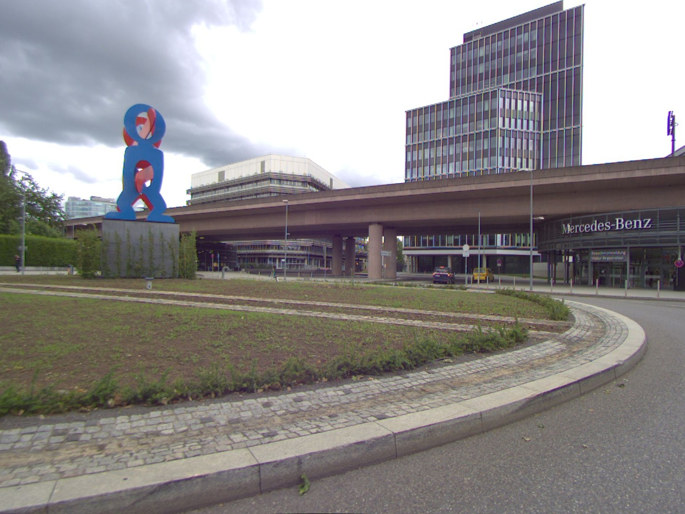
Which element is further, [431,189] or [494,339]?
[431,189]

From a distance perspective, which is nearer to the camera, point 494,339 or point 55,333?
point 55,333

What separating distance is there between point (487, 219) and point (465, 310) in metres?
50.7

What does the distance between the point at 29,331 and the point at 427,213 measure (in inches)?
2077

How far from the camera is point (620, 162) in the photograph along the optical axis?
137ft

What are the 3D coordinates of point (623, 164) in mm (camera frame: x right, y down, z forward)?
(26867, -8532, 41719)

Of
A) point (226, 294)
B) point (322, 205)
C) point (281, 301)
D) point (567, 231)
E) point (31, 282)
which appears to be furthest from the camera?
point (322, 205)

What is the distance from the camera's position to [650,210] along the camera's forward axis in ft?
155

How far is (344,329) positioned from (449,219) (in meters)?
54.5

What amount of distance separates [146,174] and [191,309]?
42.0 feet

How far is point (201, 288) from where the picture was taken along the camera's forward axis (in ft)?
42.0

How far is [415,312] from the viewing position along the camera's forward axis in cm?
971

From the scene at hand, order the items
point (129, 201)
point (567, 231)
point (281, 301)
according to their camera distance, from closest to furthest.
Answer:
point (281, 301), point (129, 201), point (567, 231)

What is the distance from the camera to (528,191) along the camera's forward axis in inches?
1952

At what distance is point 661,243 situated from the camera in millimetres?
42798

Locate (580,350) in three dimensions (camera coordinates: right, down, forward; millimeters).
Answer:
(3660, 1389, 6671)

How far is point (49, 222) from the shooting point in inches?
2251

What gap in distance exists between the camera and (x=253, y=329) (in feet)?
22.7

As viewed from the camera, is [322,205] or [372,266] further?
[322,205]

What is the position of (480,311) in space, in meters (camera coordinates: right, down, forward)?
(3.40, 1.29, 10.59)

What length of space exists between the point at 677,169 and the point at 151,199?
146 ft

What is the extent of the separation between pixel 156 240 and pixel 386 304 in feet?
37.5

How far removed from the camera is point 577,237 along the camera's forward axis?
46.0 m
